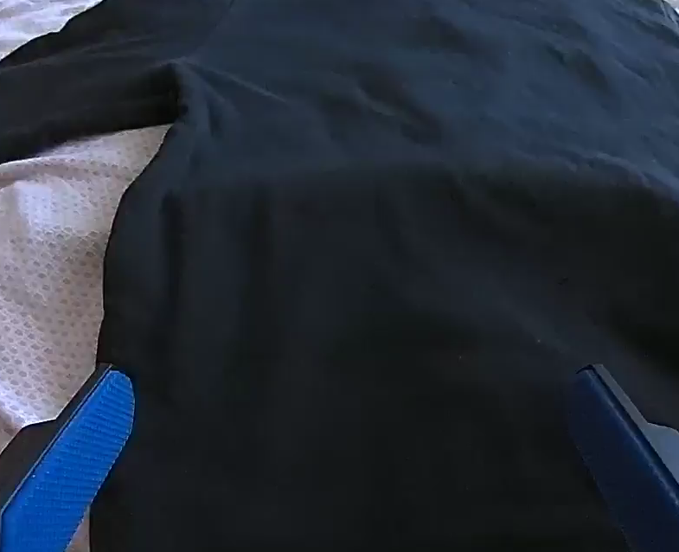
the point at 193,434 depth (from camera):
178 millimetres
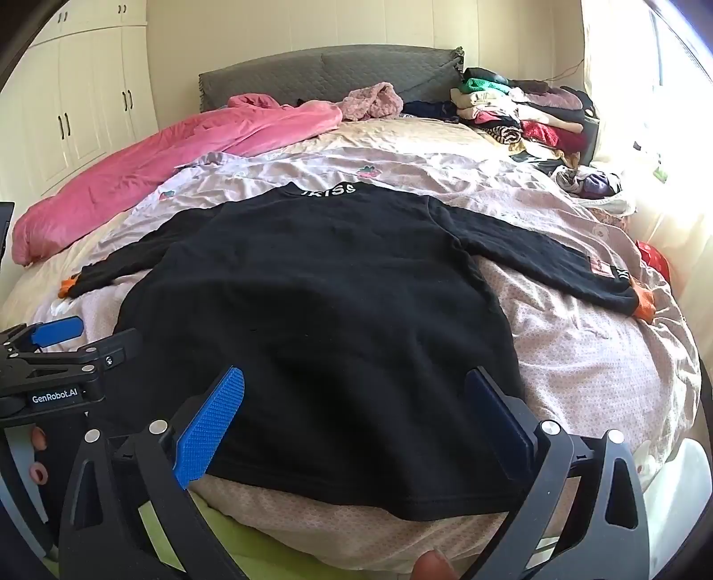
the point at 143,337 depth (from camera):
231 millimetres
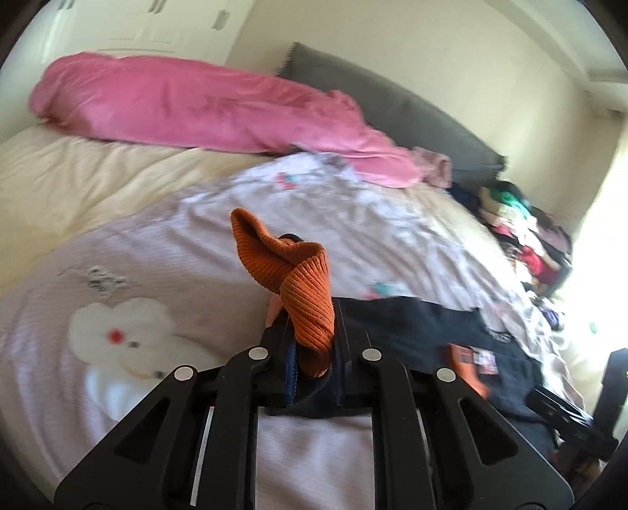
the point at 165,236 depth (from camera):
241 millimetres
